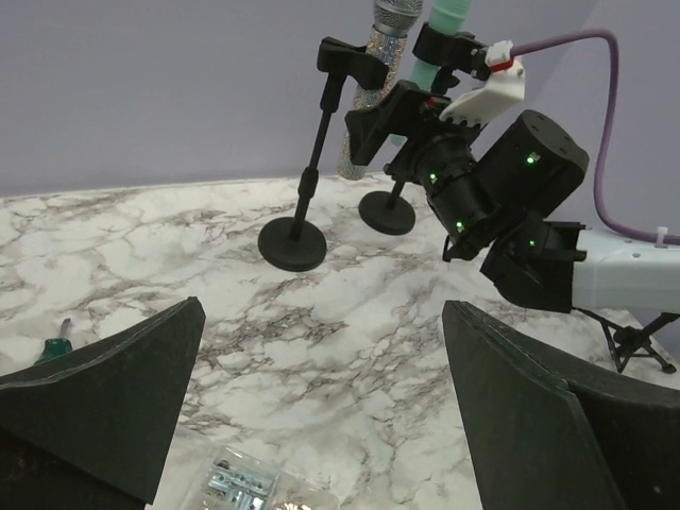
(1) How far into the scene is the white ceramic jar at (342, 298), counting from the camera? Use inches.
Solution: Not in view.
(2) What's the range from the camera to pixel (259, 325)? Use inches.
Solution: 21.9
